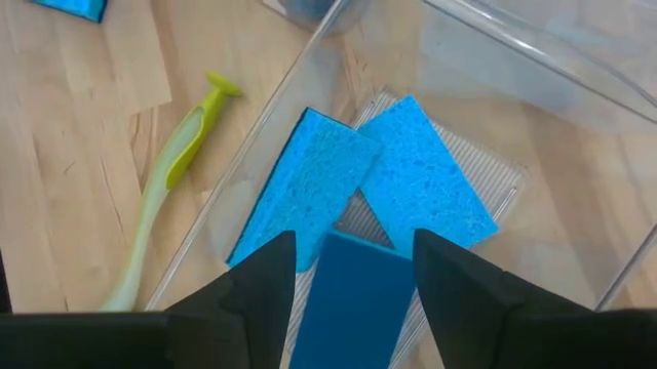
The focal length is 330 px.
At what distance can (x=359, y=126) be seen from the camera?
0.229m

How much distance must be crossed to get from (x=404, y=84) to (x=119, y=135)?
23.5 centimetres

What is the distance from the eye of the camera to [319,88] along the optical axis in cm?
25.0

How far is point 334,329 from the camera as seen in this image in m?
0.222

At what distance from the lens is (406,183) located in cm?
21.8

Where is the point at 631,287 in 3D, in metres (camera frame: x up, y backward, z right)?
(-0.065, -0.214, 0.198)

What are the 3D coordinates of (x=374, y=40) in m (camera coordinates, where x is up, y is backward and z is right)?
(0.108, -0.244, 0.036)

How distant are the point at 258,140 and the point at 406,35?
0.440ft

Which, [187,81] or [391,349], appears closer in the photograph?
[391,349]

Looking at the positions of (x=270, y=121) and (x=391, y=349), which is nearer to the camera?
(x=391, y=349)

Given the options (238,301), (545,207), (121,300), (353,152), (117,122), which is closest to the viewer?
(238,301)

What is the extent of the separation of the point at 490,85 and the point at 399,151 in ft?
0.266

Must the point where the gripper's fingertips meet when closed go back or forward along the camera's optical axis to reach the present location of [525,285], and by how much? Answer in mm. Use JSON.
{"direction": "back", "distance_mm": 41}

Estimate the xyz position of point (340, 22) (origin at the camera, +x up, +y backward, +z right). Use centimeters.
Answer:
(12.4, -24.9, 1.1)

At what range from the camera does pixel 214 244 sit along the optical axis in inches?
10.31

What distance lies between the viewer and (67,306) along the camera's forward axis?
0.285 m

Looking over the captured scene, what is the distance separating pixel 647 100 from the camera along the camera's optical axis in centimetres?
21.4

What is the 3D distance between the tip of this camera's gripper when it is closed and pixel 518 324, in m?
0.057

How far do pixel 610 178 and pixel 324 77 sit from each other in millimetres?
205

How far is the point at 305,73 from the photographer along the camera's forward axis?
25.2cm

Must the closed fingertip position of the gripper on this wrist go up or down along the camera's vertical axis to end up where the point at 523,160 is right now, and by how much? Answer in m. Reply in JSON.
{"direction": "up", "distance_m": 0.036}

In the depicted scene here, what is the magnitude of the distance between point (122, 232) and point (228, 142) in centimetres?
11.8

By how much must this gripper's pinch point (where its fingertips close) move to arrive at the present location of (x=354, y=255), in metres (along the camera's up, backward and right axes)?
(-0.026, -0.104, 0.008)

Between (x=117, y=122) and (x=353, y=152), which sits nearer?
(x=353, y=152)

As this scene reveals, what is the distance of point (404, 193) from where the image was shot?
0.218 metres

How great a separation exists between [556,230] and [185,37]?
0.312 meters

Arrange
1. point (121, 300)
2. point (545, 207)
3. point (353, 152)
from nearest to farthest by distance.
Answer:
1. point (353, 152)
2. point (545, 207)
3. point (121, 300)
